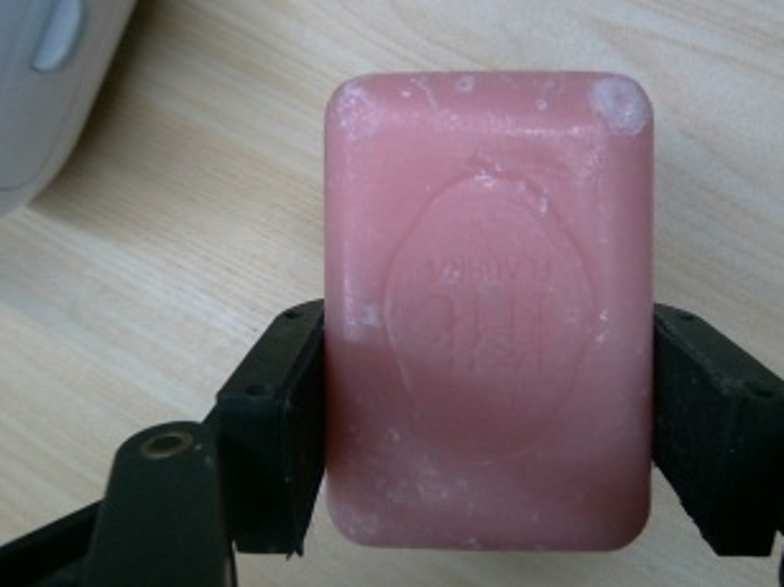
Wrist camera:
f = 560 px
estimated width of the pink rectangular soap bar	5 centimetres
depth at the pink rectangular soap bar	8 centimetres
